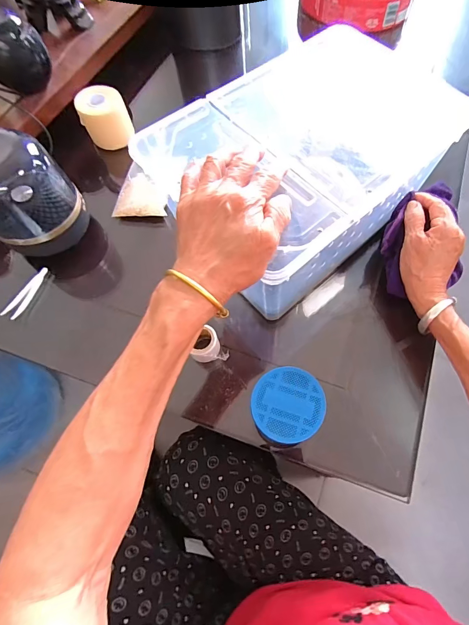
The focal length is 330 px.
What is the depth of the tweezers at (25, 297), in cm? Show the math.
Edge pixels: (46, 267), (2, 316)
Actual size across the line of sight ≈ 8.2 cm
Apparent size = √((46 − 2)² + (316 − 267)²) = 66 px
Depth = focal length × actual size / apparent size = 330 × 8.2 / 66 = 41.0 cm
